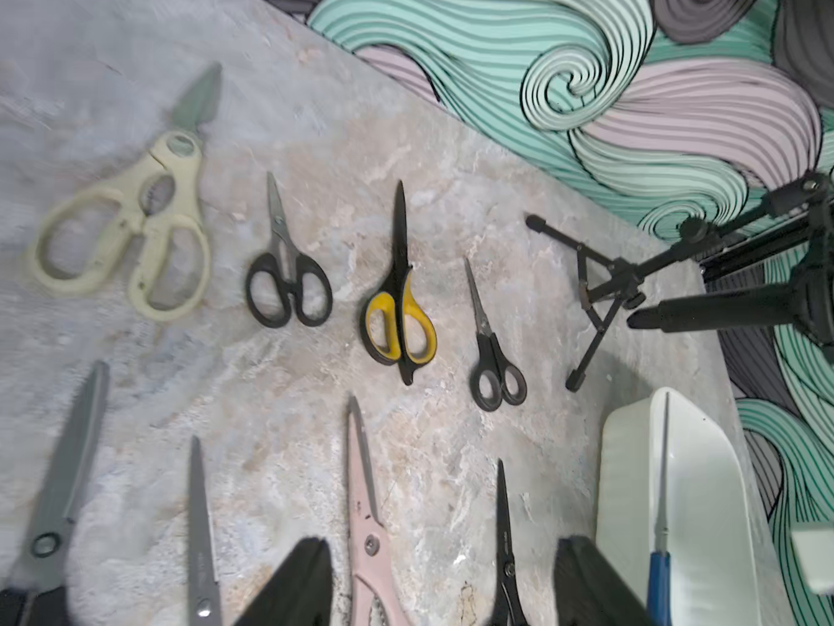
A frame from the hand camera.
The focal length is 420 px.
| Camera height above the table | 0.280 meters |
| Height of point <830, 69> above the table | 0.256 meters |
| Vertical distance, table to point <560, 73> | 0.084 meters |
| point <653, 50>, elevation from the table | 0.157 meters |
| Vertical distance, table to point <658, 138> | 0.096 meters |
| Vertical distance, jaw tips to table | 0.191 meters |
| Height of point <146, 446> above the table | 0.000 meters |
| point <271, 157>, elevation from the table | 0.000 meters |
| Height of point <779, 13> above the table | 0.248 meters |
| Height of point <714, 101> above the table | 0.163 meters |
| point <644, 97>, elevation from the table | 0.120 meters |
